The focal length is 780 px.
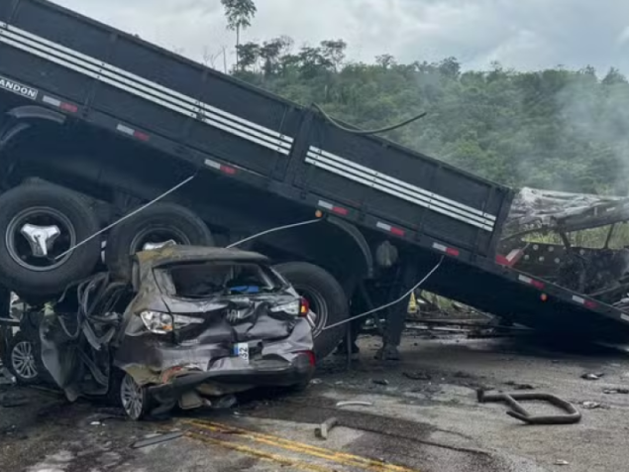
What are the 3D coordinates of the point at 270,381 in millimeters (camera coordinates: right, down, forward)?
(-338, 1124, 6027)

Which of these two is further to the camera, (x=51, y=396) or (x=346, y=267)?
(x=346, y=267)

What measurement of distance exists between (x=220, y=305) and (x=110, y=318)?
1036 millimetres

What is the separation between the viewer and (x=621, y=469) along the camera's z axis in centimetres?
446

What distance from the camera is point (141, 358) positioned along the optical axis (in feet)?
19.0

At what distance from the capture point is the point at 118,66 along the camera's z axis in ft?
24.5

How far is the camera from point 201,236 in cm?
787

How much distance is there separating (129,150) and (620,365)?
5923 mm

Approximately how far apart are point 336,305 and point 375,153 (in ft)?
5.46

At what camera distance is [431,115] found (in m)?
33.4

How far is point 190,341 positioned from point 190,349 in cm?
7

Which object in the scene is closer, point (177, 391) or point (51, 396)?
point (177, 391)

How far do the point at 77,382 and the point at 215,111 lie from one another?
9.46 ft

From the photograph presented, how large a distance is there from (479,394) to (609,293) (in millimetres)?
4754

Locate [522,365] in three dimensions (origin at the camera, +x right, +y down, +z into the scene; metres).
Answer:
(2.37, 1.47, 8.91)

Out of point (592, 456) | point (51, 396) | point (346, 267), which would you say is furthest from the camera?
point (346, 267)

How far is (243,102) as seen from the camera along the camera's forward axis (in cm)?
776

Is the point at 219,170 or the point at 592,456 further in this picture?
the point at 219,170

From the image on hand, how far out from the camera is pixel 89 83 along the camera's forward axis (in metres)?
7.43

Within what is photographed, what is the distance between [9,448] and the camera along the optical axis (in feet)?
17.4

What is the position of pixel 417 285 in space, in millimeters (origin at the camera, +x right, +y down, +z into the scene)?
(1172, 558, 8879)

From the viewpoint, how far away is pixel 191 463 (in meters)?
4.75

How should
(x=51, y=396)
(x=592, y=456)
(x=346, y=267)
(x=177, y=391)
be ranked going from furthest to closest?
1. (x=346, y=267)
2. (x=51, y=396)
3. (x=177, y=391)
4. (x=592, y=456)
